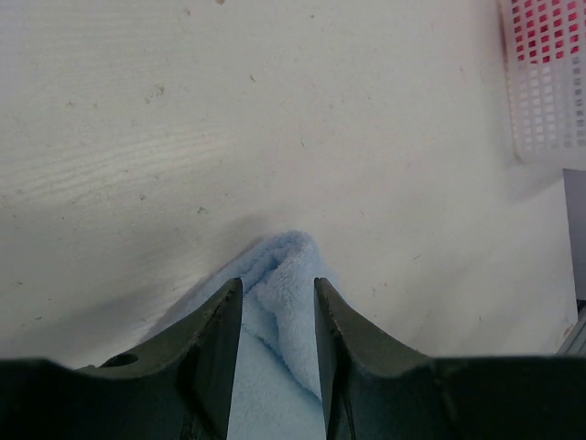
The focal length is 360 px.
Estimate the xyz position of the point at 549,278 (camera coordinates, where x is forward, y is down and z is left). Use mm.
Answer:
(526, 82, -374)

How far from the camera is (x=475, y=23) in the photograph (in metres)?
0.388

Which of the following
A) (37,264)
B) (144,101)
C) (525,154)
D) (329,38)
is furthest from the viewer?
(525,154)

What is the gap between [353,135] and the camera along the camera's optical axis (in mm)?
277

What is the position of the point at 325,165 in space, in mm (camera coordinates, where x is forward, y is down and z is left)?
(260, -42, -19)

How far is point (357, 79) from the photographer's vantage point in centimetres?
27.9

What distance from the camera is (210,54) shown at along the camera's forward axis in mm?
206

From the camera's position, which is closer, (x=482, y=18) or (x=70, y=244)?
(x=70, y=244)

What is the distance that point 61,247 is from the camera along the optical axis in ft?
0.537

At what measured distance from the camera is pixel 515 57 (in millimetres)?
415

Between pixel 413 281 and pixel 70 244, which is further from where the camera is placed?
pixel 413 281

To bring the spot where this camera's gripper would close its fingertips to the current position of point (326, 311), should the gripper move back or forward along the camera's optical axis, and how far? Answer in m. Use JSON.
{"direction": "back", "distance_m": 0.042}

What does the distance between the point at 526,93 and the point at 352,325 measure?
0.447 metres

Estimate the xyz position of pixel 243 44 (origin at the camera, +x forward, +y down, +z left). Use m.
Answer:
(0.219, -0.110, 0.034)

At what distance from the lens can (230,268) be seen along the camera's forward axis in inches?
8.44

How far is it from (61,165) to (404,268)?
0.861 ft

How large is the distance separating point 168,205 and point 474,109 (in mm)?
347

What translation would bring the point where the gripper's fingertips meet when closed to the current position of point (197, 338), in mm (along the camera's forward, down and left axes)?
(-63, 3, 16)

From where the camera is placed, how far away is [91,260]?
171 mm

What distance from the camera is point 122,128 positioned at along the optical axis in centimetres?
17.9

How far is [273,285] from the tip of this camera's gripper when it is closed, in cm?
6.6

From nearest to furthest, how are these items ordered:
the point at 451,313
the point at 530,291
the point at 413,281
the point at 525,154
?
1. the point at 413,281
2. the point at 451,313
3. the point at 525,154
4. the point at 530,291

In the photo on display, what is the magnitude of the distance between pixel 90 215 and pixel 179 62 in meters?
0.095

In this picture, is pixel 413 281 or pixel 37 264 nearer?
pixel 37 264

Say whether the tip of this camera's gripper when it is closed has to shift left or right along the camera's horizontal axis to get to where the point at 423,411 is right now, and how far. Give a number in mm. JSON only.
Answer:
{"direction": "right", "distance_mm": 21}

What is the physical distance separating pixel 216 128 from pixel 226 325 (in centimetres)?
13.7

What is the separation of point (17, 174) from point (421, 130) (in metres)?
0.302
